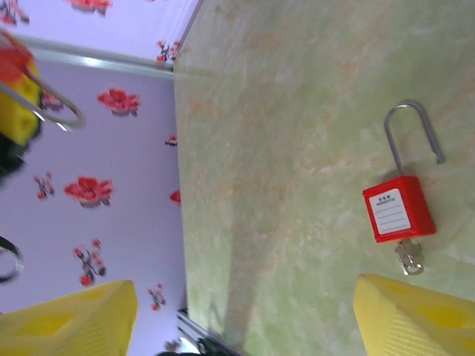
What lateral correction lines the TCP up with the red padlock at pixel (396, 205)? (in centimeters) The off-center distance of the red padlock at pixel (396, 205) from the gripper centerline is 11.6 cm right.
What forward distance along the gripper's pointing direction separates the fingertips from the red padlock at pixel (396, 205)? (in centimeters) Along the tool axis, the red padlock at pixel (396, 205) sits beyond the tool tip by 11.9 cm.
